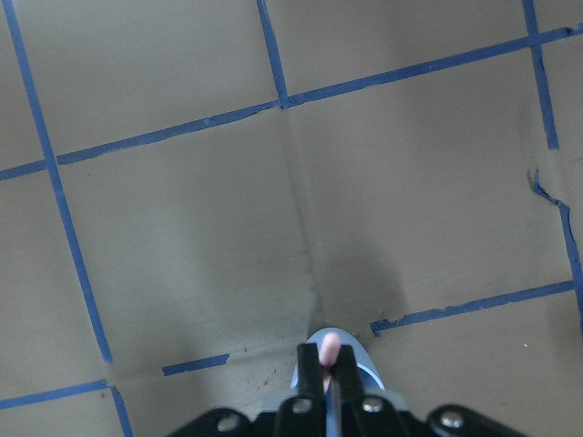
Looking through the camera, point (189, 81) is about 41.2 cm away.
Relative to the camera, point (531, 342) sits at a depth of 42.1 cm.
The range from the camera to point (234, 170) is 41.9 cm.
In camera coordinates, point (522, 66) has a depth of 39.6 cm.
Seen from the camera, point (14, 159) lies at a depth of 42.9 cm.
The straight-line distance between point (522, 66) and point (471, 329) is 25.9 cm.
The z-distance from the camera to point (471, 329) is 42.3 cm.
